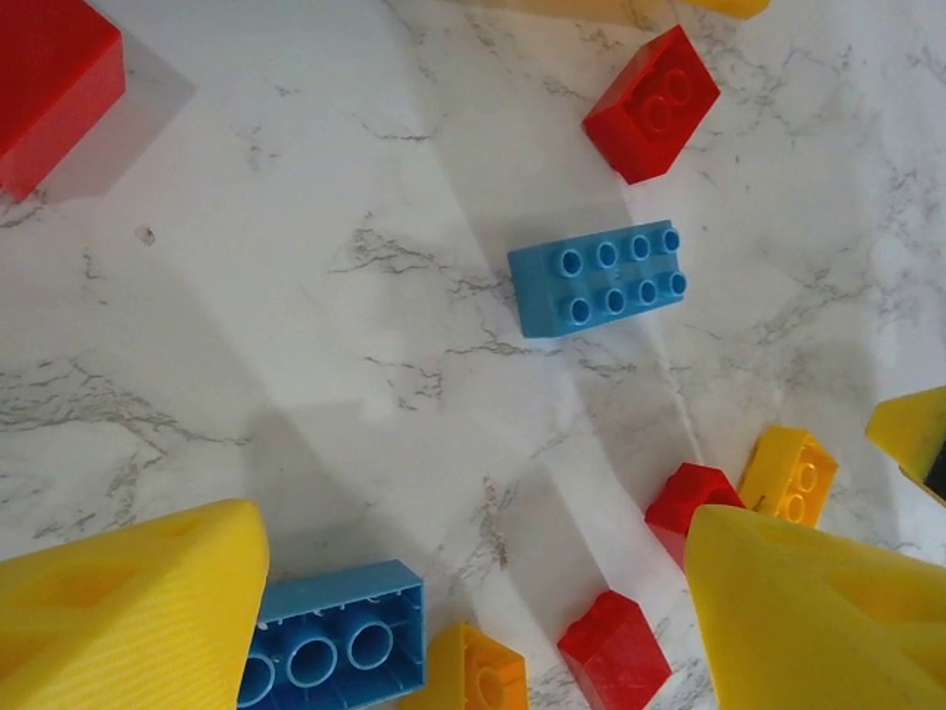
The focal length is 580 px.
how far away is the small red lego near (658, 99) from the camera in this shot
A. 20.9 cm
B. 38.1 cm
A. 20.9 cm

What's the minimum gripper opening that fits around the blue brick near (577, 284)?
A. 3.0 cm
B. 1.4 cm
A. 3.0 cm

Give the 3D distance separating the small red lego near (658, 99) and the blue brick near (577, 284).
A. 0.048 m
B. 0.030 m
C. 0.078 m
C. 0.078 m

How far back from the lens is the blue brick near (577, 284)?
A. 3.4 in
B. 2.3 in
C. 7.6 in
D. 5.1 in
C. 7.6 in

